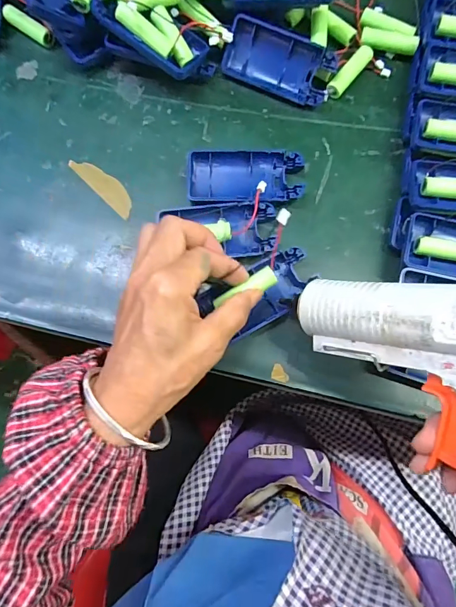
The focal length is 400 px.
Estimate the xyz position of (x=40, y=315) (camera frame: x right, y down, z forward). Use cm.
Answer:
(-15.0, 0.9, 31.8)

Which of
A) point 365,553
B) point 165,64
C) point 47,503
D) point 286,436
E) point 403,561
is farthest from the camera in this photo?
point 286,436

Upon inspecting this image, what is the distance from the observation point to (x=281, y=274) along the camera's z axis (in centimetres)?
32.3

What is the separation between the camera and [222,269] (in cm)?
27.0

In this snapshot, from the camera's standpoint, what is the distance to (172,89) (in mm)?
356

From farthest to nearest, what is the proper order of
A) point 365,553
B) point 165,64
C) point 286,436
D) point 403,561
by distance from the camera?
1. point 286,436
2. point 403,561
3. point 365,553
4. point 165,64

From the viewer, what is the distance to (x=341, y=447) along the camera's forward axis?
521mm

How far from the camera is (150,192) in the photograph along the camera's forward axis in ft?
1.104

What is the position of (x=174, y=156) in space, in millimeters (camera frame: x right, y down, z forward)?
(-46, -126, 341)

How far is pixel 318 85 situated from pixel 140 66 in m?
0.161

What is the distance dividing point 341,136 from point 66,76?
0.816 ft

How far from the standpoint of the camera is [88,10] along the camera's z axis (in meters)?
0.318

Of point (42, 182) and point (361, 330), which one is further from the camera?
point (42, 182)

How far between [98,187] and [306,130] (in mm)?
185

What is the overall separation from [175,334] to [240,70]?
0.850 feet

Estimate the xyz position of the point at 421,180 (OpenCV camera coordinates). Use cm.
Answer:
(14.9, -9.5, 30.8)

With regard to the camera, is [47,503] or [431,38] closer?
[47,503]

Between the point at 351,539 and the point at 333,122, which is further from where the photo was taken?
the point at 351,539

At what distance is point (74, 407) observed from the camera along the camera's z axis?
23.3 cm

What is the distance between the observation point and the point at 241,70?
350mm

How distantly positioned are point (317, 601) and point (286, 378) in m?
0.147

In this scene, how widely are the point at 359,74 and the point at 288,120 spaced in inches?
2.90

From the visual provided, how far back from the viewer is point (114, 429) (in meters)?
0.225
